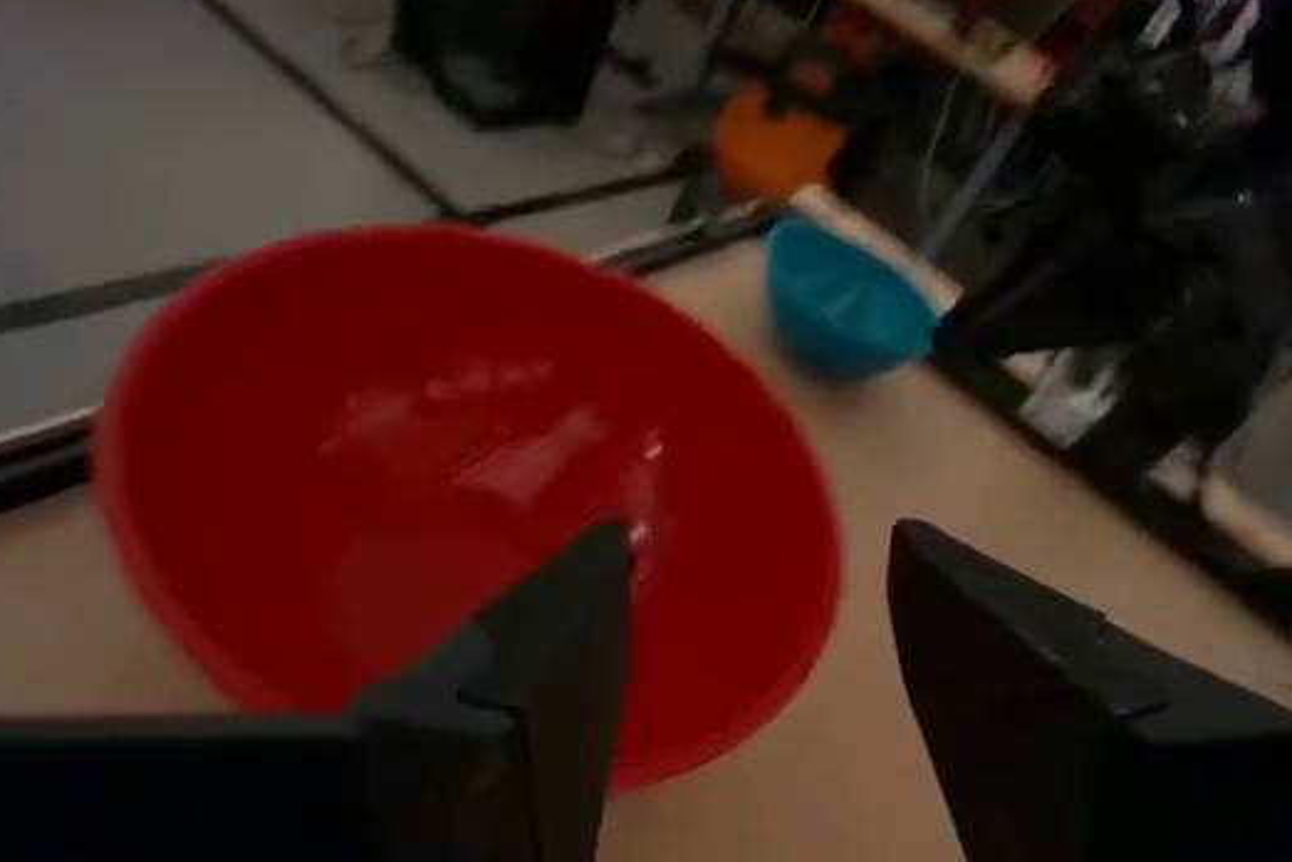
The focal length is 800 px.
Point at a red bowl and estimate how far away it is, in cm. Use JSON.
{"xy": [454, 469], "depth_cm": 36.1}
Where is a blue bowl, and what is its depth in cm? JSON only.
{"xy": [847, 296], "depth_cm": 68.1}
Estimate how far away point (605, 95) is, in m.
3.421
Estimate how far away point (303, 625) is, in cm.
29.0
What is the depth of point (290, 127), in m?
2.333
